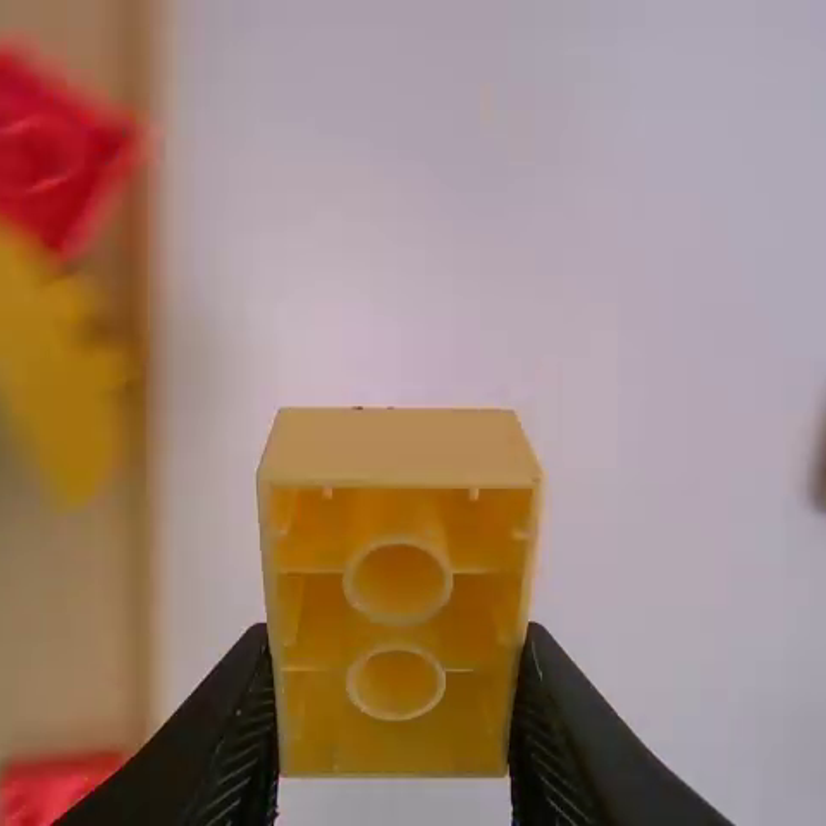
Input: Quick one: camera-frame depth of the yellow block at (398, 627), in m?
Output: 0.083 m
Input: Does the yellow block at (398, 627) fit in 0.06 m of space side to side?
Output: Yes
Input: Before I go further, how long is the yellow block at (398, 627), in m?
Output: 0.050 m
